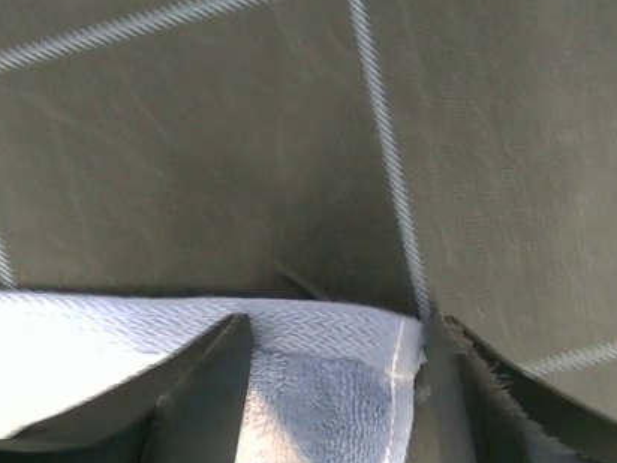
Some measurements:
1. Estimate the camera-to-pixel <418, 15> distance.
Looks like 140 mm.
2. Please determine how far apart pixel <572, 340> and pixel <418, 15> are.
About 91 mm, straight-line.
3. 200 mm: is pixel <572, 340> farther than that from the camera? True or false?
False.
